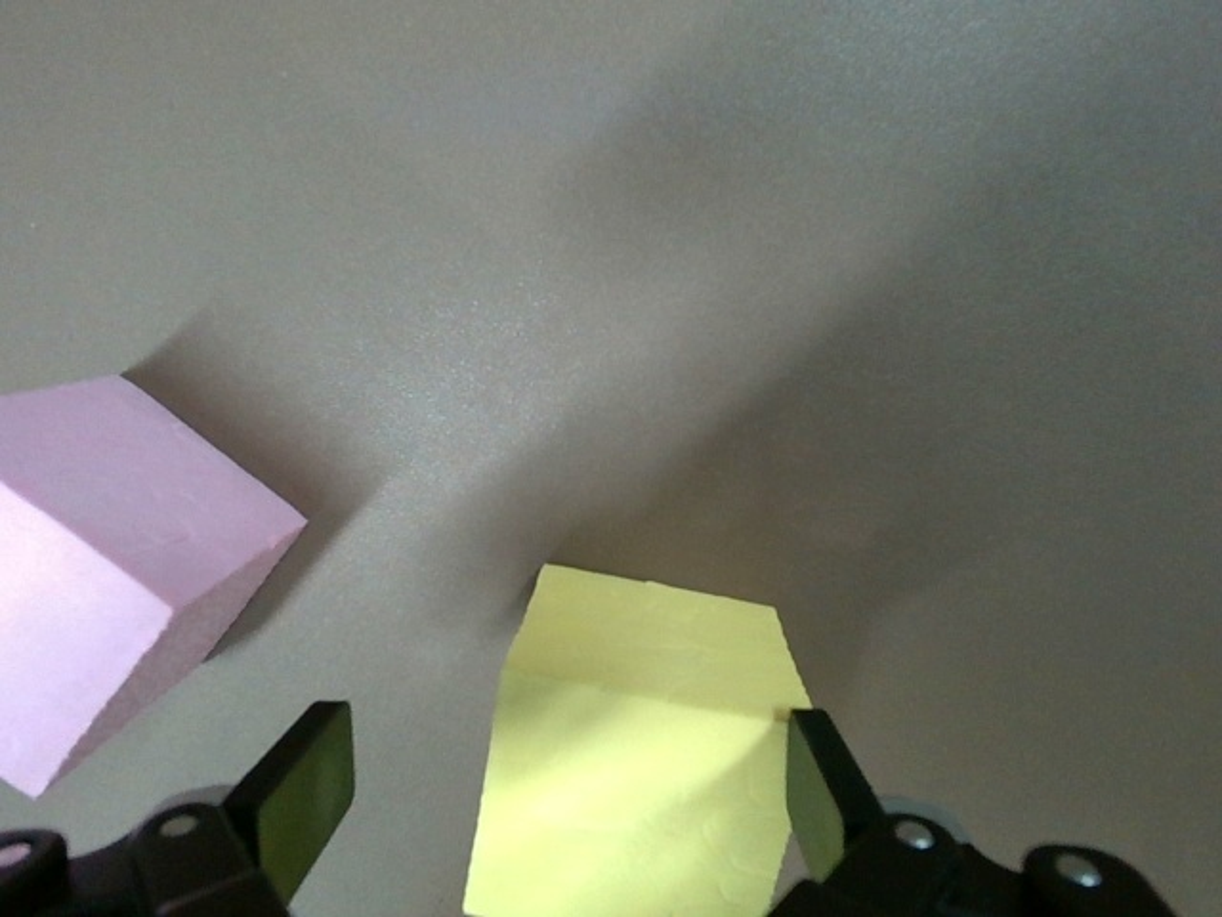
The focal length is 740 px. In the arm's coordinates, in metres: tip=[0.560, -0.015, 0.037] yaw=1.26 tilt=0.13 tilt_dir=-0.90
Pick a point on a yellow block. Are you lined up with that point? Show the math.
Yellow block: at (638, 746)
Going straight down, the gripper lands at: (570, 746)
Offset right in the picture: about 0.016 m
Offset up in the picture: about 0.012 m
Picture right, in the arm's axes = (cos(yaw), sin(yaw)) = (cos(1.26), sin(1.26)) = (0.306, 0.952)
Picture up, in the arm's axes = (-sin(yaw), cos(yaw)) = (-0.952, 0.306)
Move = offset right * picture right + offset up * picture up = 0.016 * (0.306, 0.952) + 0.012 * (-0.952, 0.306) = (-0.007, 0.019) m
New position = tip + move = (0.560, -0.015) + (-0.007, 0.019) = (0.553, 0.004) m
Distance to move = sqrt((-0.007)^2 + 0.019^2) = 0.02025 m
Lined up (within 0.02 m)? 0.02025 >= 0.02, so no
